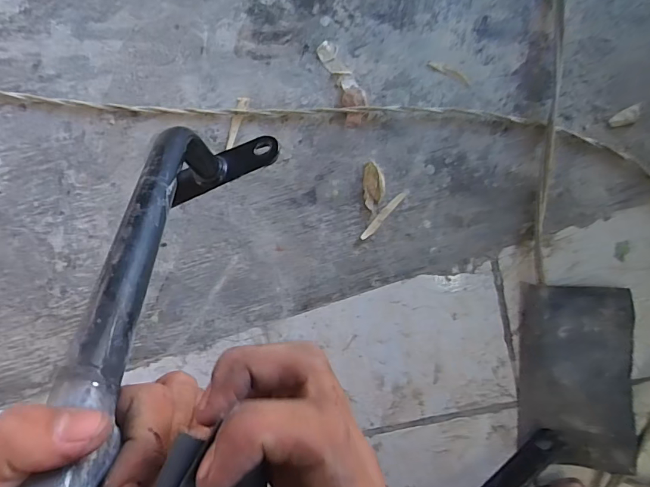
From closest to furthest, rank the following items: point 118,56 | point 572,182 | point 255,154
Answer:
point 255,154, point 118,56, point 572,182

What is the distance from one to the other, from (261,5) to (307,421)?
1.734ft

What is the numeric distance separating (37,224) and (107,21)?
10.45 inches

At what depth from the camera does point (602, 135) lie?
555mm

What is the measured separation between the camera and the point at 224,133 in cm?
51.7

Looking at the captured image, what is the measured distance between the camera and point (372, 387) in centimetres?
54.9

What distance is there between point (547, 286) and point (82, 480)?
0.55 meters

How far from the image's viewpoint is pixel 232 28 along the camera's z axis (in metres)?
0.52

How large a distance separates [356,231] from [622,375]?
0.39 metres

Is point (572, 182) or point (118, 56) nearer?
point (118, 56)

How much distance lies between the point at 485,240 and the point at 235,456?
48.8 centimetres

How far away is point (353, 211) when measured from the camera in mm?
535

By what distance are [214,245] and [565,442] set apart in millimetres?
516

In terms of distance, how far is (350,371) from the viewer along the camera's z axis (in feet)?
1.78

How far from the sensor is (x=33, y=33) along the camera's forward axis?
0.49 m

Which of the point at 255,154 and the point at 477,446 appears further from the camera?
the point at 477,446

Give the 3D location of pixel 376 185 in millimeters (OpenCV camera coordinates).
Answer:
(62, -72, 531)

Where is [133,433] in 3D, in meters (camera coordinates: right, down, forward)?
(-0.076, 0.075, 0.161)

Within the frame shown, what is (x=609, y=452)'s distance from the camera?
1.899 ft

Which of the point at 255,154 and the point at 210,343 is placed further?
the point at 210,343

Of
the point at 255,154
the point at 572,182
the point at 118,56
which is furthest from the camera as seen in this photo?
the point at 572,182

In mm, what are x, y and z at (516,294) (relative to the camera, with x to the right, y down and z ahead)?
(244, 65, 563)

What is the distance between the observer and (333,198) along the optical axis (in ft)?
1.75
